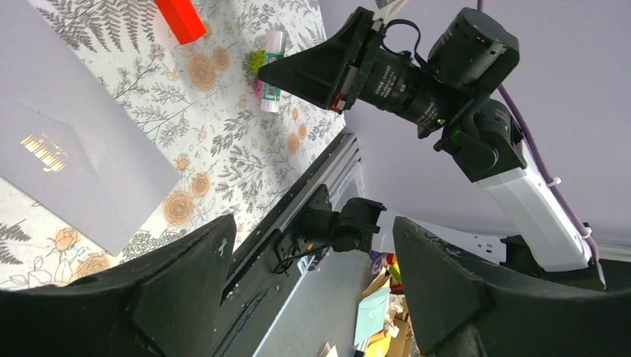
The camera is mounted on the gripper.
fingertips to the green label (cm): 33
gripper lateral delta to the envelope at (82,160) (cm; use signs: + is right): -21
L/R of the glue stick w.r.t. gripper: left
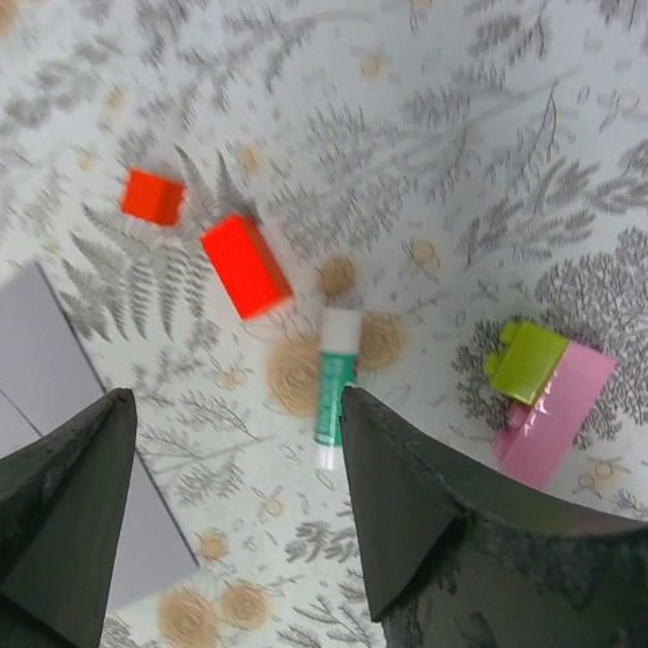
fingertips to the glue stick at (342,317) (cm): 15
